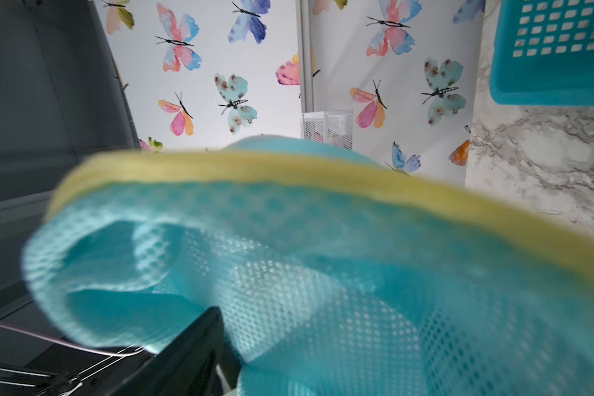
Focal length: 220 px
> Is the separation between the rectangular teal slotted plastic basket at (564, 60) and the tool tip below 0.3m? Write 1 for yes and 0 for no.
0
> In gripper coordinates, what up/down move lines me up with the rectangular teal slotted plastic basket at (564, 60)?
up 0.101m
